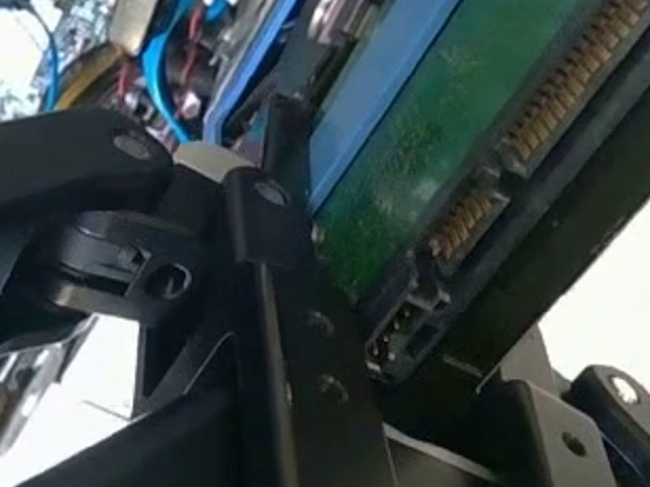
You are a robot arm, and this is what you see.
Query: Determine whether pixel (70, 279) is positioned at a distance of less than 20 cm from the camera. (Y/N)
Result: Y
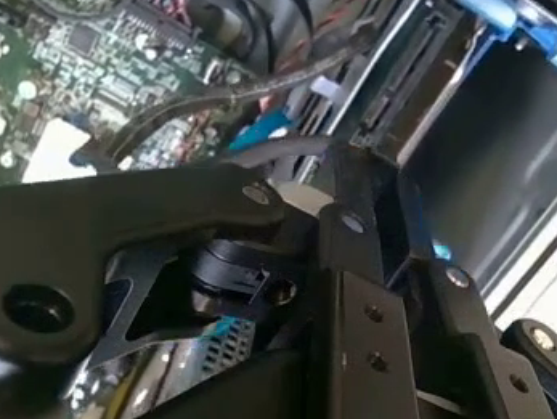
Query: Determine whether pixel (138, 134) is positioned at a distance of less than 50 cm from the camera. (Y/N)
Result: Y
